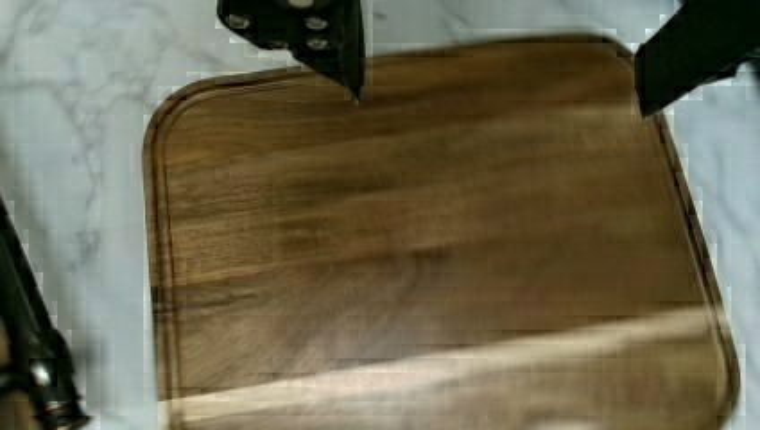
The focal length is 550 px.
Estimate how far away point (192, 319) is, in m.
0.370
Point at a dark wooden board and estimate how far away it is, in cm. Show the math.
Position in the image: (431, 249)
Endpoints: (149, 232), (699, 232)
Size in the image = 699 − 149 = 550 px
Real size ≈ 40.0 cm
Distance = focal length × real size / size in the image = 550 × 40.0 / 550 = 40.0 cm
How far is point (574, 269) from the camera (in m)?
0.398
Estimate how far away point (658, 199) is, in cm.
41.9
